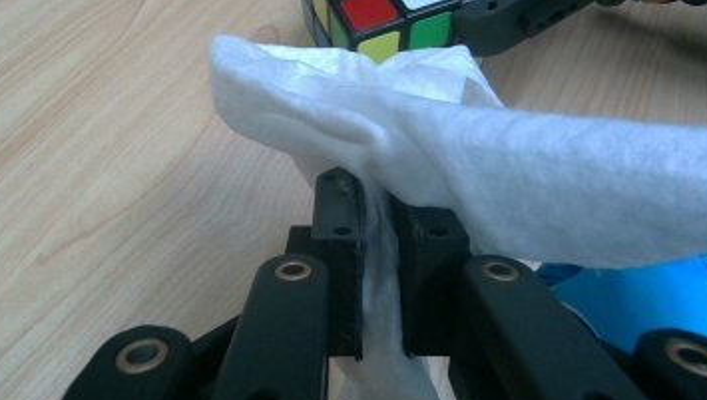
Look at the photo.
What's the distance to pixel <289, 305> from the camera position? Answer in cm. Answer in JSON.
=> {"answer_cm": 6.3}
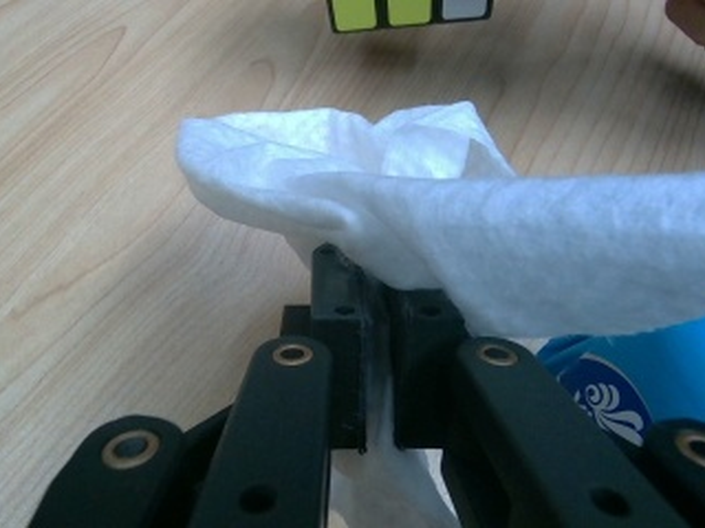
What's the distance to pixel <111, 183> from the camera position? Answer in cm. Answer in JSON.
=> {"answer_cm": 16.5}
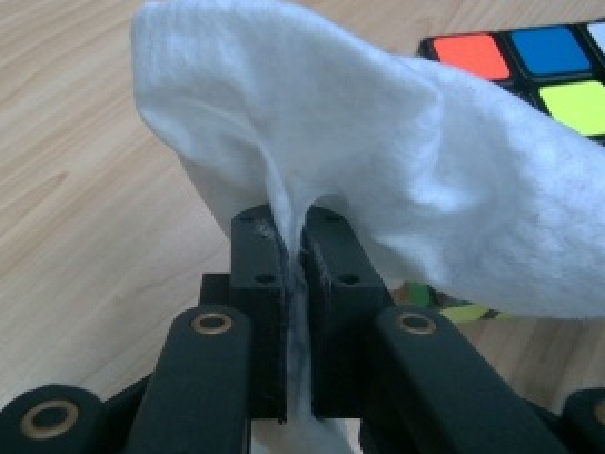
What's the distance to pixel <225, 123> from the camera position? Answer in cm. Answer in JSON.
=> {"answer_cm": 9.6}
